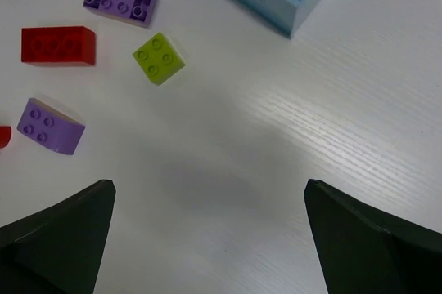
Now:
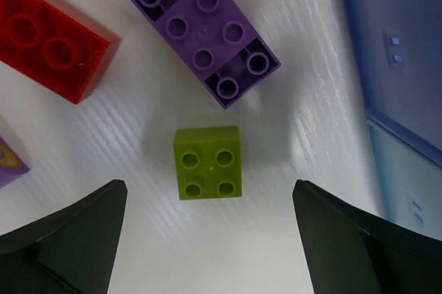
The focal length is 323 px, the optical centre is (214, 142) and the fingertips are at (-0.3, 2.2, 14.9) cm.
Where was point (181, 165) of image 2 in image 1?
[138, 59]
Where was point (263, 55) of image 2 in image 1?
out of view
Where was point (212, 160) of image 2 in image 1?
[151, 48]
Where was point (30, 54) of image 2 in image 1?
[58, 52]
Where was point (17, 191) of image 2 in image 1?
[86, 143]
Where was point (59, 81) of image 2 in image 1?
[72, 55]
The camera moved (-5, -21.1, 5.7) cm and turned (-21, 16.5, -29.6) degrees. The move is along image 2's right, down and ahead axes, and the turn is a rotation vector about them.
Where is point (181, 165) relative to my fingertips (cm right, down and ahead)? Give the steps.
In image 1: (138, 59)
Lens distortion: small
Corrected for the turn = (138, 59) rotated by (21, -16.5, 29.6) degrees = (112, -169)
Disparity in y = -169 − 165 = -334 px
Pixels from centre = -169 − 142 = -311 px
Depth = (focal length × move down − pixels from centre × move ahead) / disparity = (323 × (-21.1) − (-311) × 5.7) / (-334) = (-6815.3 − (-1772.7)) / (-334) = -5042.6 / (-334) = 15.1 cm
Right of the camera = (x − centre x) × depth / focal length = (181 − 214) × 15.1 / 323 = -1.5 cm
Down from the camera = (y − centre y) × depth / focal length = (165 − 142) × 15.1 / 323 = 1.1 cm
Offset = (right, down, depth) − fingertips = (-1.5, 1.1, 15.1) − (-0.3, 2.2, 14.9) = (-1.2, -1.1, 0.2) cm
Would closing now pinch that exact spot? maybe
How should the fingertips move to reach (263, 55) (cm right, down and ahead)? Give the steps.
In image 1: out of view, so can't triangulate
Estimated depth ≈ 13.2 cm
Right of the camera = (x − centre x) × depth / focal length = (263 − 214) × 13.2 / 323 = 2.0 cm
Down from the camera = (y − centre y) × depth / focal length = (55 − 142) × 13.2 / 323 = -3.6 cm
Offset = (right, down, depth) − fingertips = (2.0, -3.6, 13.2) − (-0.3, 2.2, 14.9) = (2.3, -5.8, -1.7) cm
Would closing now pinch that exact spot? no
